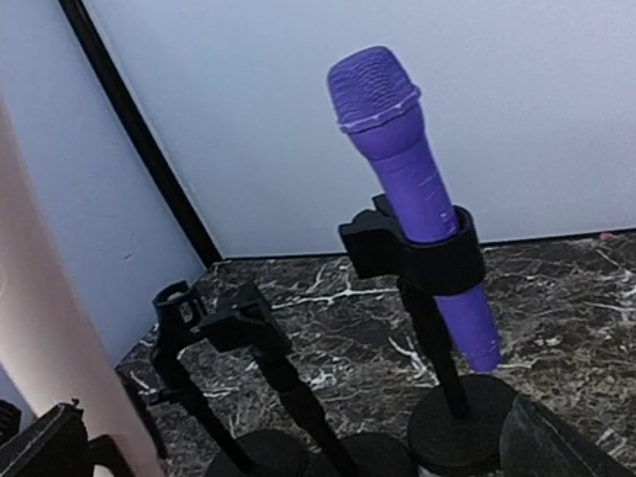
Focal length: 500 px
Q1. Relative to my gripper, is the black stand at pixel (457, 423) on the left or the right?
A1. right

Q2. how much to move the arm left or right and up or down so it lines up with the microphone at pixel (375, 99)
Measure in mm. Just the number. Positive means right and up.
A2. [+39, +19]

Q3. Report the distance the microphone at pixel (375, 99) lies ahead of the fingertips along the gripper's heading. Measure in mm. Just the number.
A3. 181

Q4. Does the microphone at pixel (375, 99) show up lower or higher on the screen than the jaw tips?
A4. higher

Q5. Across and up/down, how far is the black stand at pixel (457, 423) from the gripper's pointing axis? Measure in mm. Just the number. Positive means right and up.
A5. [+141, -271]

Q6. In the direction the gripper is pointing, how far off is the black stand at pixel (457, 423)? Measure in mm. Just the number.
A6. 202

